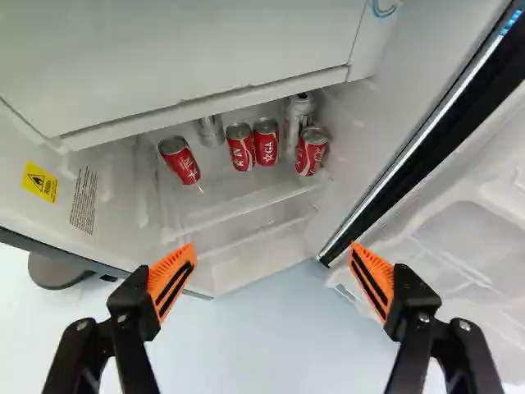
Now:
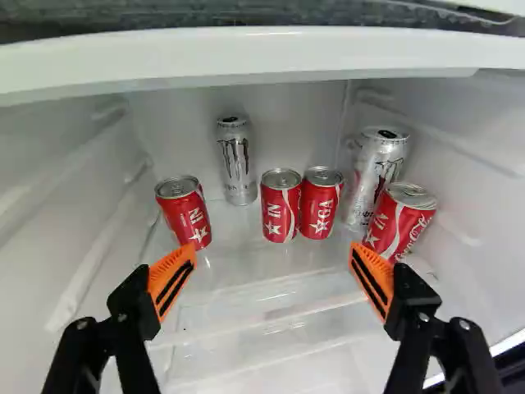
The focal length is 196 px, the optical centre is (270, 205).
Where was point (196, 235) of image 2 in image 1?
[191, 173]
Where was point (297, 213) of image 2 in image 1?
[252, 151]
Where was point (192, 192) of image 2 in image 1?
[183, 148]
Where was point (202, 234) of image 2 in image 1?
[194, 172]
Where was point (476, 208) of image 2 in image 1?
[343, 142]
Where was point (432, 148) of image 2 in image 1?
[327, 104]
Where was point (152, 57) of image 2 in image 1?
[179, 119]
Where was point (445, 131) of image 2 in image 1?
[331, 94]
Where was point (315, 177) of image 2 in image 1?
[261, 127]
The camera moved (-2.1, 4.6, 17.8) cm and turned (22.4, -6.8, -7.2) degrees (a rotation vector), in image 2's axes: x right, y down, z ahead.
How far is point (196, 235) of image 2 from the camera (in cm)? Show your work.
Same point in image 1: (191, 173)
Lens distortion: small
Corrected for the turn = (191, 173) rotated by (-22.4, 6.8, 7.2) degrees = (216, 242)
Parallax in x = 216 - 196 = 20 px
Pixels from centre = 216 - 270 = -54 px
Depth = (focal length × move right - pixels from centre × move ahead) / parallax = (196 × (-2.1) - (-54) × 17.8) / 20 = (-411.6 - (-961.2)) / 20 = 549.6 / 20 = 27.5 cm
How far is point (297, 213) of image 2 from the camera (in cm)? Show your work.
Same point in image 1: (252, 151)
Lens distortion: small
Corrected for the turn = (252, 151) rotated by (-22.4, 6.8, 7.2) degrees = (278, 229)
Parallax in x = 278 - 297 = -19 px
Pixels from centre = 278 - 270 = 8 px
Depth = (focal length × move right - pixels from centre × move ahead) / parallax = (196 × (-2.1) - 8 × 17.8) / (-19) = (-411.6 - 142.4) / (-19) = -554 / (-19) = 29.2 cm
